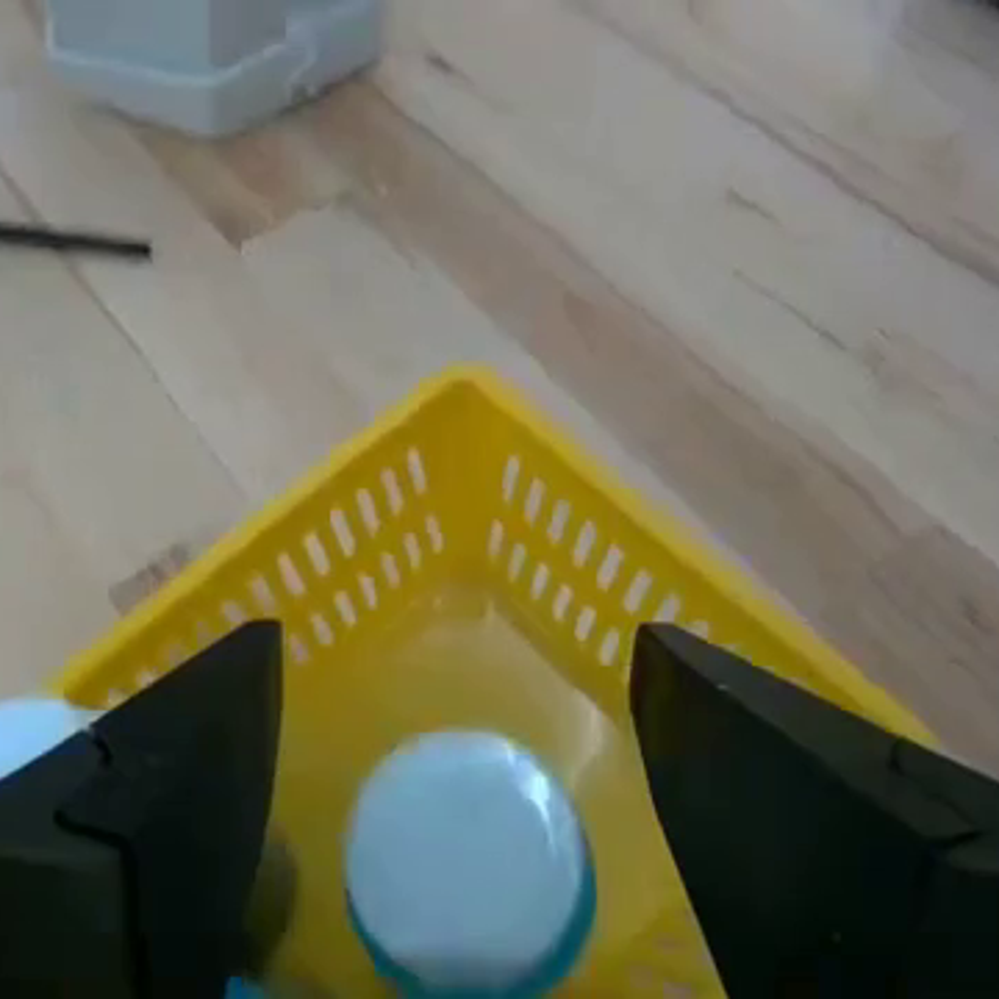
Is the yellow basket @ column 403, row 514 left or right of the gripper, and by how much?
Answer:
About 0.4 cm to the left, I think.
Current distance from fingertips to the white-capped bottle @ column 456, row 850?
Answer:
I estimate 2.2 cm.
